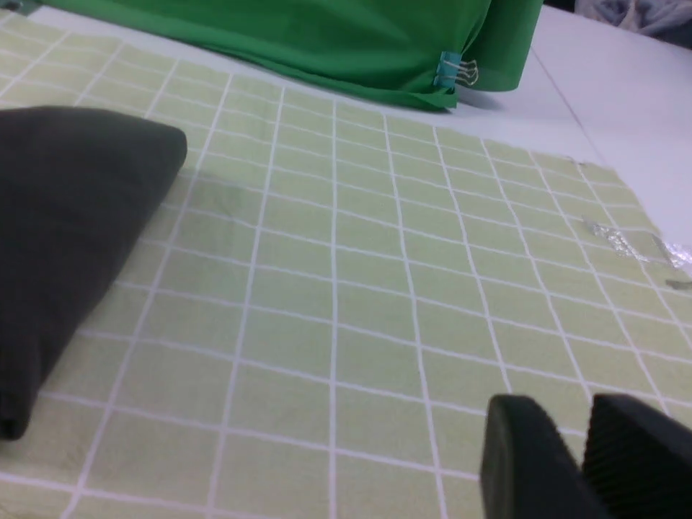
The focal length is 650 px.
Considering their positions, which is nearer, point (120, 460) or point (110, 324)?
point (120, 460)

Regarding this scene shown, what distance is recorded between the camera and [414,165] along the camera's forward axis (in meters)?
0.546

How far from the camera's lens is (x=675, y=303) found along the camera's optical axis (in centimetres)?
47.6

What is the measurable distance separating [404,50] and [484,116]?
4.57 inches

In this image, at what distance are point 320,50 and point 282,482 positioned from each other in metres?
0.476

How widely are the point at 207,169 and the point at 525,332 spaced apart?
0.235 meters

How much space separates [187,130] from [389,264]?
0.192 m

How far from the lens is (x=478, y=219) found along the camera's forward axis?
49.8cm

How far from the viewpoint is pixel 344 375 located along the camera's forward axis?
322 mm

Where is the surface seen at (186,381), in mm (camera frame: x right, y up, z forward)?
(-71, -55, 290)

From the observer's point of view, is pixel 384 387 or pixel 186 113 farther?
pixel 186 113

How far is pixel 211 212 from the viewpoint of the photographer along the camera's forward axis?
0.407 meters

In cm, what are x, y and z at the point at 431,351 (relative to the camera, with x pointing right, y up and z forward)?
(4.6, -5.0, 35.6)

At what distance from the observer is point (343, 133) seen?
22.04 inches

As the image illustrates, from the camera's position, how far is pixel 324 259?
0.398 metres

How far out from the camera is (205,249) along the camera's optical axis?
373 mm

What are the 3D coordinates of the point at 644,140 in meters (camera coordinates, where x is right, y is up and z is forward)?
(0.344, 0.137, 0.771)

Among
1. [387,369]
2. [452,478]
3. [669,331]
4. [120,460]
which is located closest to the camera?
[120,460]

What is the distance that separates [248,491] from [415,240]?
23.6cm

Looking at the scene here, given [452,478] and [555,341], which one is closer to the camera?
[452,478]

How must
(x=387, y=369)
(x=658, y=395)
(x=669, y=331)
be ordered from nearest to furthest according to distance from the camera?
(x=387, y=369)
(x=658, y=395)
(x=669, y=331)

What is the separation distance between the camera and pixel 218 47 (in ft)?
2.068

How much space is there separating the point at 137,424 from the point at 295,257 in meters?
0.155
